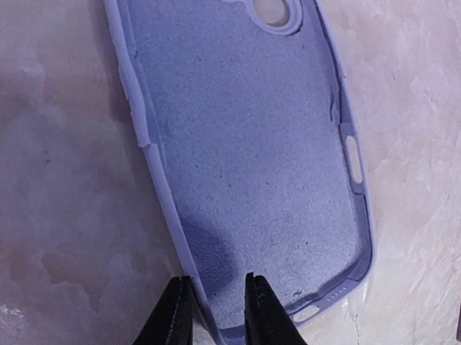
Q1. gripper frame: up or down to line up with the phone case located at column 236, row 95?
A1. up

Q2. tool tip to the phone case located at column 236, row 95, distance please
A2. 65 millimetres

